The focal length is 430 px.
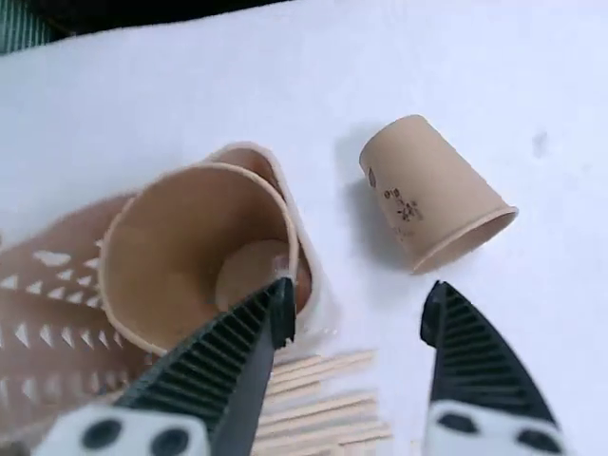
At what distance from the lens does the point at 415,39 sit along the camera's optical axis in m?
0.347

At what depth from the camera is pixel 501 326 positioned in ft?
0.996

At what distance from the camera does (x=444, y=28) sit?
1.132 feet

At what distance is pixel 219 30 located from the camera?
1.241 feet

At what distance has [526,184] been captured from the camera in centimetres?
31.4

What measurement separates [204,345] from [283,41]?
1.054ft

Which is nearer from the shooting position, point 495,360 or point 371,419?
point 495,360

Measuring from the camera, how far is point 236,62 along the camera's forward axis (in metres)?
0.370

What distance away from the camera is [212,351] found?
0.100 meters

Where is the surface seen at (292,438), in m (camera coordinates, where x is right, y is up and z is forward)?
(-0.005, -0.156, 0.310)

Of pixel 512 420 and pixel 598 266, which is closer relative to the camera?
pixel 512 420

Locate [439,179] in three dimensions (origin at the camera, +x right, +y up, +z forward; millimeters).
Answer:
(82, 25, 253)

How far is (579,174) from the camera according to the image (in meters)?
0.310

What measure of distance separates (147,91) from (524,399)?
0.376m

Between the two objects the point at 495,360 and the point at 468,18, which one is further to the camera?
the point at 468,18

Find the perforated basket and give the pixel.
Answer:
(39, 285)

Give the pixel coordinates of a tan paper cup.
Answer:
(191, 247)

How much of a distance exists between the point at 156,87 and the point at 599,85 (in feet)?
1.157

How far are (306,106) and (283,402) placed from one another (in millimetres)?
230
